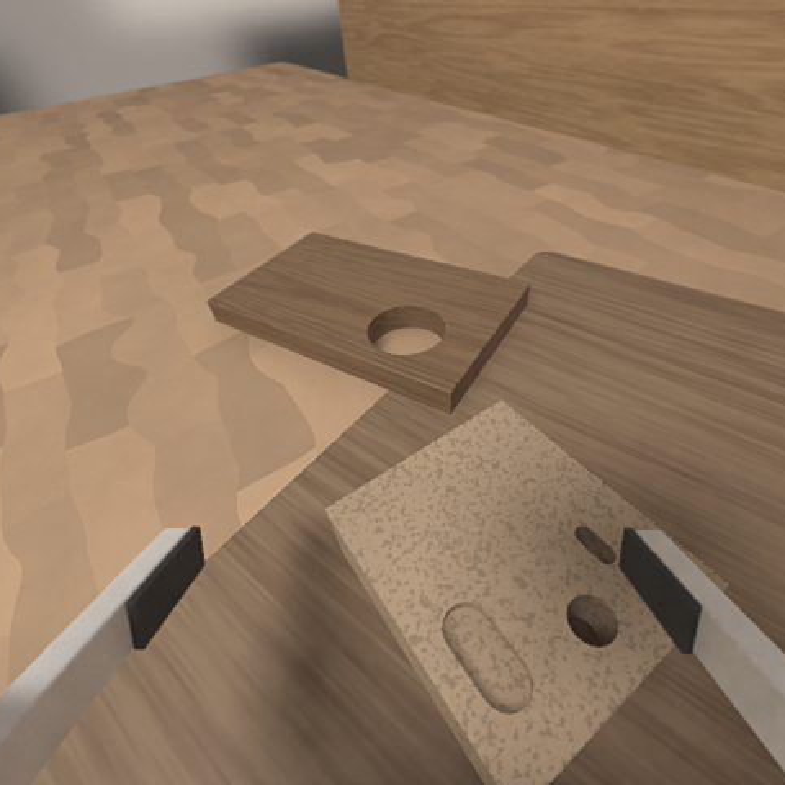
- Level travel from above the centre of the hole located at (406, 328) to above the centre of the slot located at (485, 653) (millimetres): 141
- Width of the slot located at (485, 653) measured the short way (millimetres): 12
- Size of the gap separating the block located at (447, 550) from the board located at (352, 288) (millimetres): 25
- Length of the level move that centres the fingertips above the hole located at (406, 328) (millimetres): 120
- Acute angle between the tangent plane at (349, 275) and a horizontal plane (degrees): 0
